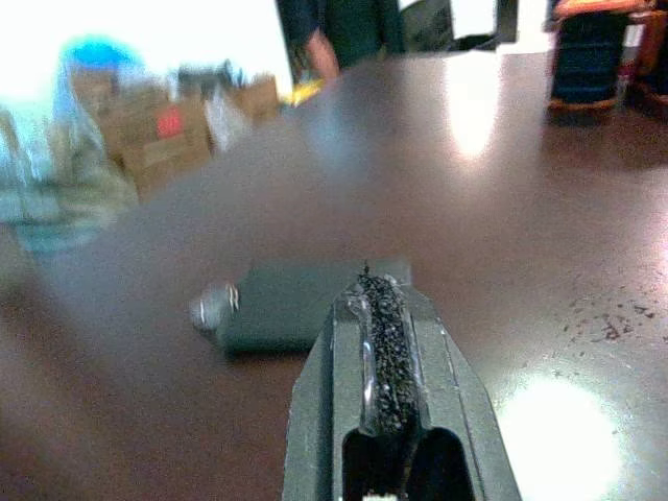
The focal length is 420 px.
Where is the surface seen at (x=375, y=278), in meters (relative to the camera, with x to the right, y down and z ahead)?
(0.010, 0.007, 0.096)

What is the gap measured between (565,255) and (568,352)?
6.8cm

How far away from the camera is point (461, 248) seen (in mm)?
255

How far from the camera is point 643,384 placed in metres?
0.16

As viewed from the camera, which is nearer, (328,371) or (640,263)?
(328,371)

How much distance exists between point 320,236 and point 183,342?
118mm

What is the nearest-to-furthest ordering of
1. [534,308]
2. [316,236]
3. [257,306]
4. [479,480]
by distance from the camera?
[479,480]
[534,308]
[257,306]
[316,236]

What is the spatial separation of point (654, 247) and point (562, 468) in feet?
0.46

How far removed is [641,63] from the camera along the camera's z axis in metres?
0.36

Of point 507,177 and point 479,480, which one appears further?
point 507,177

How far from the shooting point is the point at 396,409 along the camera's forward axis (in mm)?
68

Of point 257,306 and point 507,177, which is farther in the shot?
point 507,177

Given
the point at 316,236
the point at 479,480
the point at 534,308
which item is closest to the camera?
the point at 479,480

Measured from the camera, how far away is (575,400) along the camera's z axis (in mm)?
164

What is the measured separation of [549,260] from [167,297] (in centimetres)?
24.1

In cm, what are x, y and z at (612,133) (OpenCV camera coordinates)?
(23.0, -9.4, 34.5)

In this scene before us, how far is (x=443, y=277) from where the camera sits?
239mm

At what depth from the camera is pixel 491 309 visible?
0.21 meters

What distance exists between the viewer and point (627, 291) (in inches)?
7.91

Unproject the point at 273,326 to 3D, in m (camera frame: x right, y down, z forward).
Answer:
(-0.033, 0.044, 0.230)

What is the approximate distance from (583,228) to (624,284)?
4.9 cm

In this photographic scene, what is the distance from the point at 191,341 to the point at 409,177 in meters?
0.21

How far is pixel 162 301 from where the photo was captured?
28.7 cm
